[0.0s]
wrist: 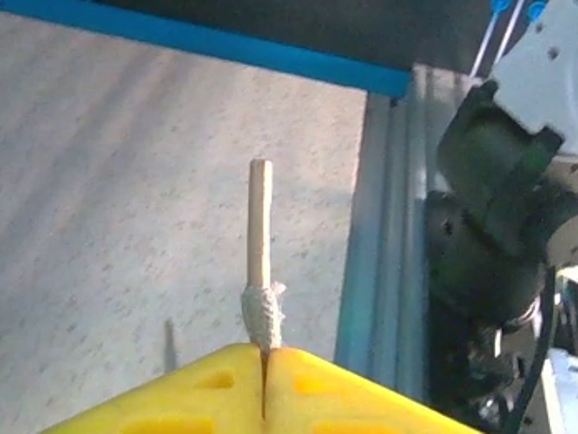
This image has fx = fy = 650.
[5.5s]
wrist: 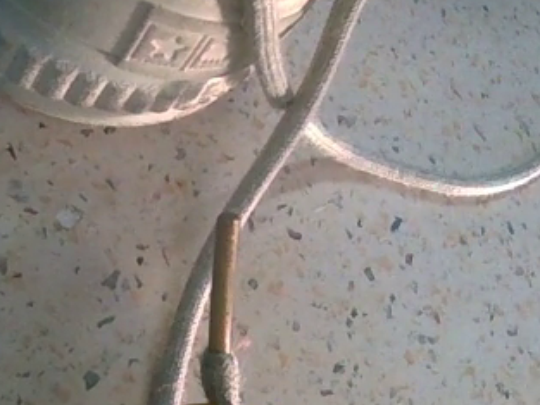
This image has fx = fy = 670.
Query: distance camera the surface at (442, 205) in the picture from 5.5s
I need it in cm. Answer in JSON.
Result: {"estimate_cm": 18.5}
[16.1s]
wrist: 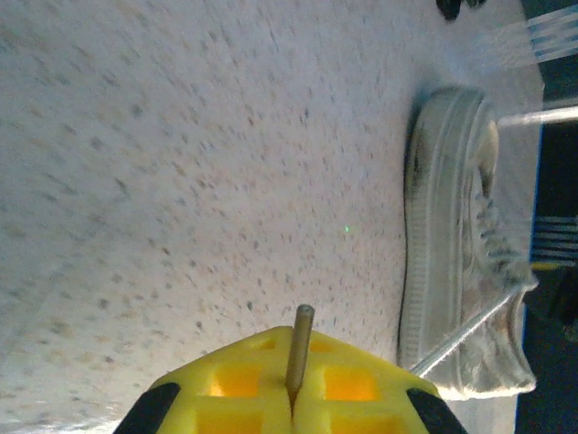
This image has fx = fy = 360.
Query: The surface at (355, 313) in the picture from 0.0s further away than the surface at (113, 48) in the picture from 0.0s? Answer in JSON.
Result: {"estimate": false}
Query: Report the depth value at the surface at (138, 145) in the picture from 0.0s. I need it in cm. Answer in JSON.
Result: {"estimate_cm": 51.1}
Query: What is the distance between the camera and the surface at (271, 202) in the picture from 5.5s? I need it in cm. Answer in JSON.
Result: {"estimate_cm": 14.8}
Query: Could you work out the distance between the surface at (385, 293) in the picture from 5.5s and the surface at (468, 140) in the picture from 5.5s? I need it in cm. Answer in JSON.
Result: {"estimate_cm": 6.5}
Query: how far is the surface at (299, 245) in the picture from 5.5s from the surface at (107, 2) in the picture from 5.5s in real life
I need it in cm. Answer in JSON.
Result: {"estimate_cm": 7.2}
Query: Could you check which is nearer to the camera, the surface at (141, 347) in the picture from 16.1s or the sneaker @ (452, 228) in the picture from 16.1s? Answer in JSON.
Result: {"estimate": "surface at (141, 347) in the picture from 16.1s"}
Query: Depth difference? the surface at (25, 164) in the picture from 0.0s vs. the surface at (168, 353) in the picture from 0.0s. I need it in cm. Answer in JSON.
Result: {"estimate_cm": 9.5}
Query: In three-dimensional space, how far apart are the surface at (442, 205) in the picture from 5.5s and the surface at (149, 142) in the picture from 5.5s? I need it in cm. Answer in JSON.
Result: {"estimate_cm": 8.8}
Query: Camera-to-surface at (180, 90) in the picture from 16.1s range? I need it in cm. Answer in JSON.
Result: {"estimate_cm": 13.8}
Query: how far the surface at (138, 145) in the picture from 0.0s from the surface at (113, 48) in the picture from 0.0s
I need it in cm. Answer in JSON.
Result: {"estimate_cm": 15.7}
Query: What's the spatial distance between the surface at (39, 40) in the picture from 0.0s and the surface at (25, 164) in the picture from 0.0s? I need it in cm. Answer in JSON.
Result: {"estimate_cm": 19.3}
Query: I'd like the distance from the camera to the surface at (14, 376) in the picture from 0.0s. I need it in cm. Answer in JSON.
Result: {"estimate_cm": 34.9}
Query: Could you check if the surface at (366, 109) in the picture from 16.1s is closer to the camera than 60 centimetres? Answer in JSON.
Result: {"estimate": true}
